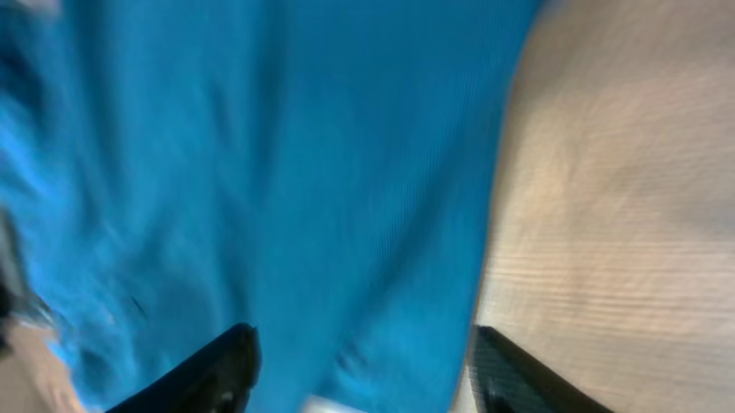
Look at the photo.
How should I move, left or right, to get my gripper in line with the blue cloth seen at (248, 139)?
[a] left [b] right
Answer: a
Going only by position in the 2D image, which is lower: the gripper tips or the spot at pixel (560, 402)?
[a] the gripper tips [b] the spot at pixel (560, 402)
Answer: b
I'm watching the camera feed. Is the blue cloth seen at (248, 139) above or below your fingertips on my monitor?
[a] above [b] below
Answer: a
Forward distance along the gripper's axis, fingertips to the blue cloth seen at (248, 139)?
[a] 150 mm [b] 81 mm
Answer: a
